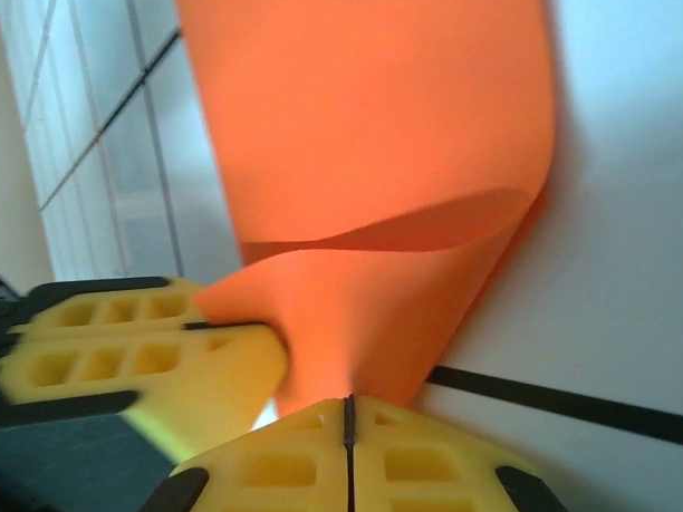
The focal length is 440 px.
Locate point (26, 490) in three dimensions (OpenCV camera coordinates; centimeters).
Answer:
(-7.1, 5.2, 9.7)

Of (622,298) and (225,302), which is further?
(225,302)

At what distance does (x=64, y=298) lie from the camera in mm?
123

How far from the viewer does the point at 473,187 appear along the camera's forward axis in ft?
0.222

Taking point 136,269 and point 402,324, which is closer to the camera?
point 402,324

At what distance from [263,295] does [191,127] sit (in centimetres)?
7.5

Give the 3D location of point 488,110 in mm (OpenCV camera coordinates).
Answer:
(21, -21, 64)

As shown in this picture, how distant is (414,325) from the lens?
0.079m

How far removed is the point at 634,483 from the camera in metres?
0.058

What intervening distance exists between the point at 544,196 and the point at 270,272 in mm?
63

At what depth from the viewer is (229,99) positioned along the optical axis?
0.402 feet

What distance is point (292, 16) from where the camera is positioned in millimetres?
94

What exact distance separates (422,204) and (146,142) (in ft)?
0.507

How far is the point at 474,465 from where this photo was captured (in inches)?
2.47

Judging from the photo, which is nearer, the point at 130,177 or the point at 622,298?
the point at 622,298

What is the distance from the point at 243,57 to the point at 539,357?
0.098m

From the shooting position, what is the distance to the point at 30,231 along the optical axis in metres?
0.582

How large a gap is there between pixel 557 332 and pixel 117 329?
4.02 inches

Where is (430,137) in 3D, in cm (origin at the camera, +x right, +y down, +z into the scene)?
(1.5, -1.9, 7.2)

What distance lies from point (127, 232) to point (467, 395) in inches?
8.60

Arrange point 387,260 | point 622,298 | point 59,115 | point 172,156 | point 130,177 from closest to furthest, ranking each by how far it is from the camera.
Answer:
1. point 622,298
2. point 387,260
3. point 172,156
4. point 130,177
5. point 59,115

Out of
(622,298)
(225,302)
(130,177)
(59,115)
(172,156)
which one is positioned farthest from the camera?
(59,115)

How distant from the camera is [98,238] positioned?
1.005 feet
